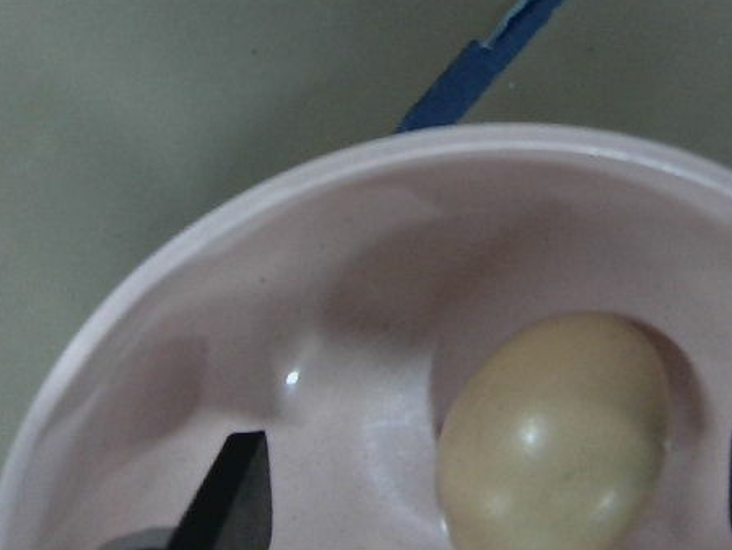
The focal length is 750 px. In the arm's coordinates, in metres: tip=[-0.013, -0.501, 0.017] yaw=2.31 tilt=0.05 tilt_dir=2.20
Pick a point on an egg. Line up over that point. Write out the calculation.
Egg: pixel (553, 440)
Spot straight below the gripper: (493, 448)
Gap right in the image ≈ 0.010 m
Gap up in the image ≈ 0.007 m
Image right, in the arm's axes = (cos(yaw), sin(yaw)) = (cos(2.31), sin(2.31)) = (-0.674, 0.739)
Image up, in the arm's axes = (-sin(yaw), cos(yaw)) = (-0.739, -0.674)
Move = gap right * image right + gap up * image up = 0.010 * (-0.674, 0.739) + 0.007 * (-0.739, -0.674) = (-0.012, 0.003) m
Target = tip + move = (-0.013, -0.501) + (-0.012, 0.003) = (-0.025, -0.498) m
Length of the move = sqrt((-0.012)^2 + 0.003^2) = 0.012 m
Lined up to begin with (within 0.02 m)? 0.012 < 0.02, so yes
